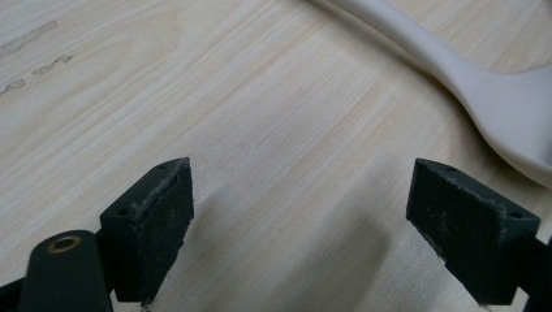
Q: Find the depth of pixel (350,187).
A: 11.9 cm
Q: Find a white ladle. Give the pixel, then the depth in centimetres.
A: (469,70), 14.4 cm
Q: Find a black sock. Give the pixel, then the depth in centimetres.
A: Black sock not visible
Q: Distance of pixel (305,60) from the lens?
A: 14.5 cm
